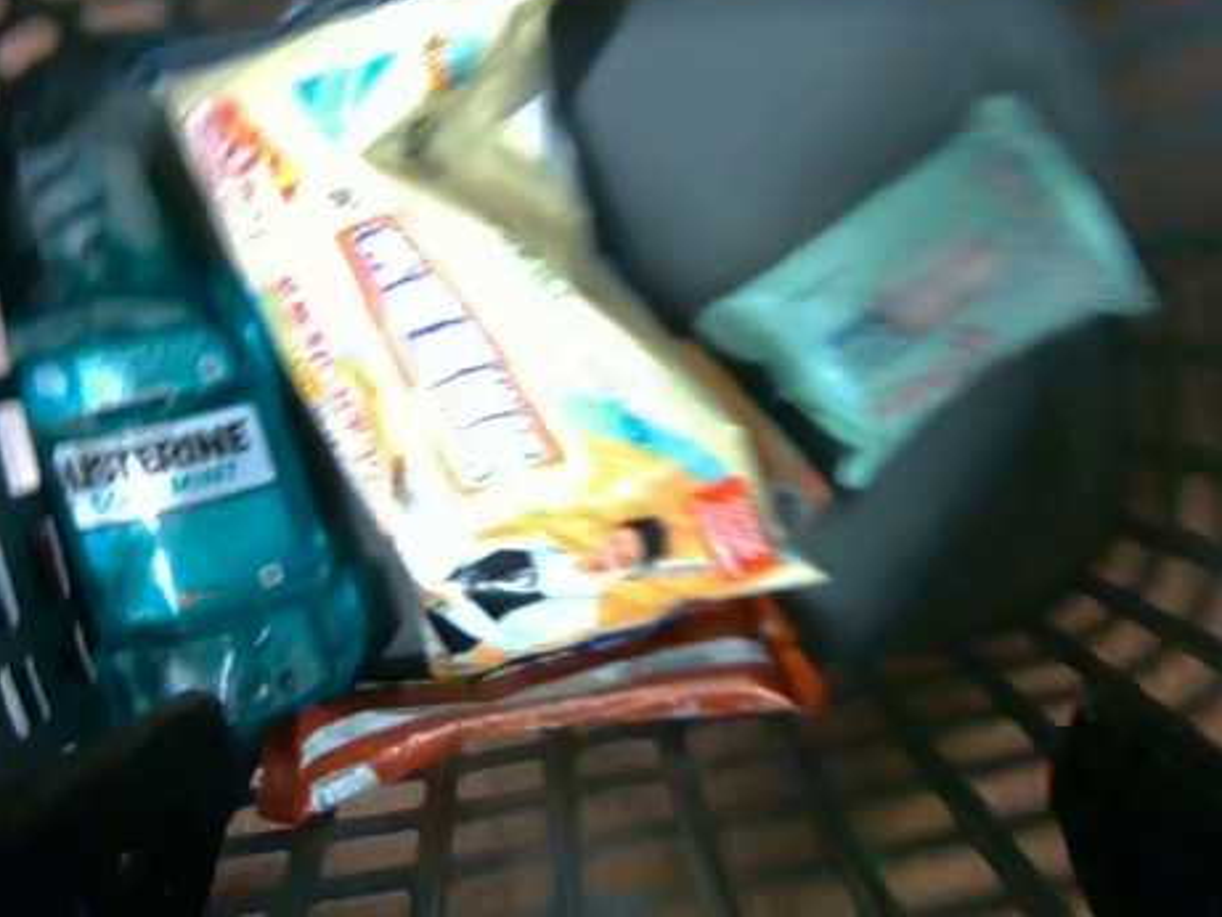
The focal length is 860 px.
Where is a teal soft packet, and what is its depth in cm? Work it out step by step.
Pixel: (976, 258)
Edges: (800, 406), (1092, 185)
Size in the image = sqrt((1092 - 800)**2 + (406 - 185)**2) = 366 px
Physical size ~ 12.6 cm
Depth = focal length * physical size / size in the image = 860 * 12.6 / 366 = 29.6 cm
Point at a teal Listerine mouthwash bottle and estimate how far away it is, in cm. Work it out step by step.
Pixel: (226, 610)
Edges: (66, 173), (261, 723)
Size in the image = sqrt((261 - 66)**2 + (723 - 173)**2) = 584 px
Physical size ~ 16.7 cm
Depth = focal length * physical size / size in the image = 860 * 16.7 / 584 = 24.6 cm
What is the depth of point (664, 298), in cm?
29.2
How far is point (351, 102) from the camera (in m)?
0.221
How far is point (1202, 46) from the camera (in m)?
0.252
